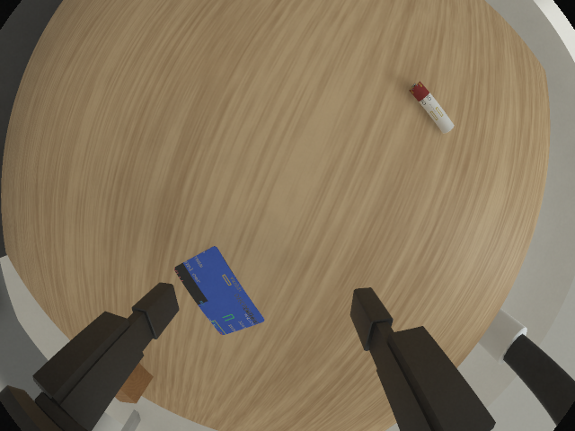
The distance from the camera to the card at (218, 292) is 0.18 m.
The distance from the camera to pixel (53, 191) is 0.17 m.
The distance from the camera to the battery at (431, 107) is 0.14 m.
